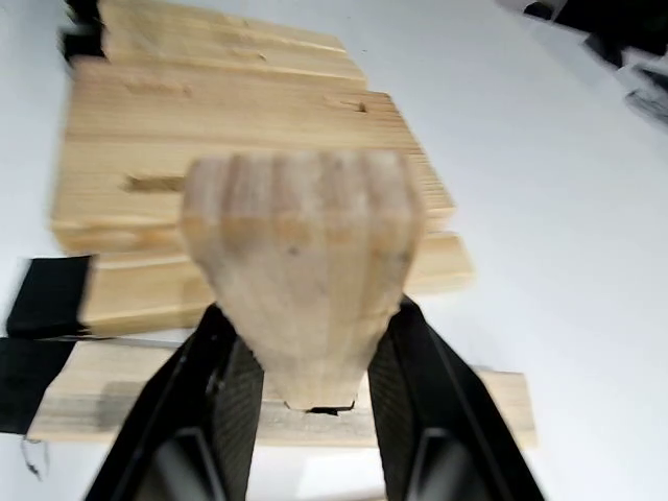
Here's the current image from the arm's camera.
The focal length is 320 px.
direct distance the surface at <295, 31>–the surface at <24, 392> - 340 millimeters.
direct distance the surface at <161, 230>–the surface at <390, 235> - 136 millimeters.
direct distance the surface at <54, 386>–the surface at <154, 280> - 53 millimeters.
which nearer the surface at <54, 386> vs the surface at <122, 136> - The surface at <54, 386>.
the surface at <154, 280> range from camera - 142 millimeters.
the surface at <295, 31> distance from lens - 303 millimeters.
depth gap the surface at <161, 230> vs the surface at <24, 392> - 35 millimeters.
